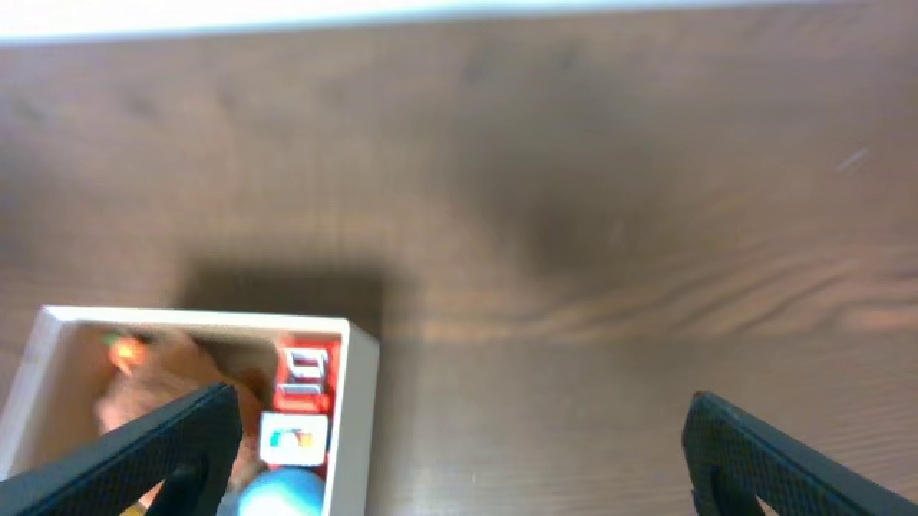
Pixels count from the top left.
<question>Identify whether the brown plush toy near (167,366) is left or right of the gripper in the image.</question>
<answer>The answer is left.</answer>
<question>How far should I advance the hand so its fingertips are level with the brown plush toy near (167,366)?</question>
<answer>About 177 millimeters along the axis.</answer>
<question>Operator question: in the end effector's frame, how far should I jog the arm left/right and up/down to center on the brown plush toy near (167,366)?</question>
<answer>You'd move 193 millimeters to the left and 124 millimeters down.</answer>
